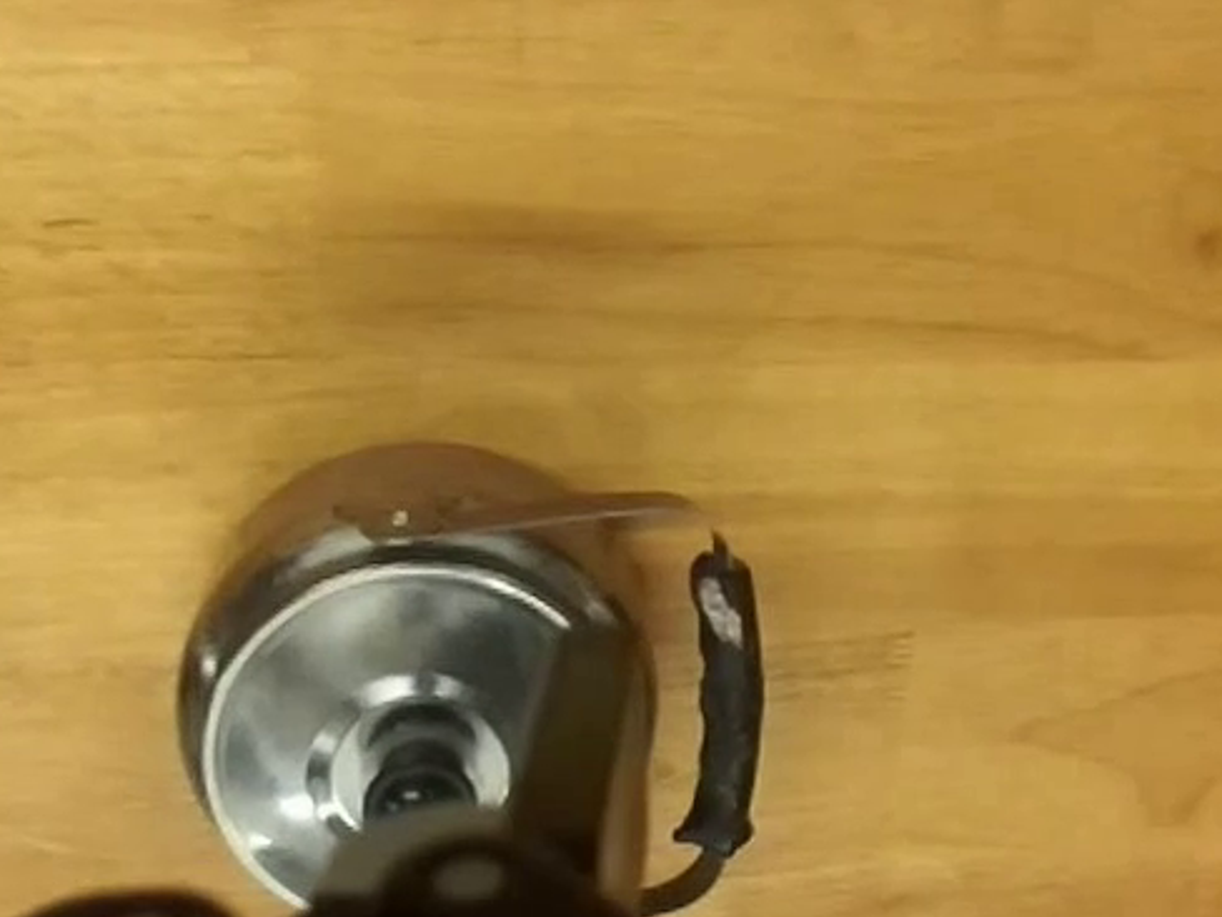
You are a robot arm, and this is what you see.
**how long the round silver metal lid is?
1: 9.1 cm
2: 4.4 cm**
1: 9.1 cm

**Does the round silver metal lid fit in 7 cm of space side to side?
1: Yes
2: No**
1: Yes

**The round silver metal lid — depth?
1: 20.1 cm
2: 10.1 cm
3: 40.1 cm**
3: 40.1 cm

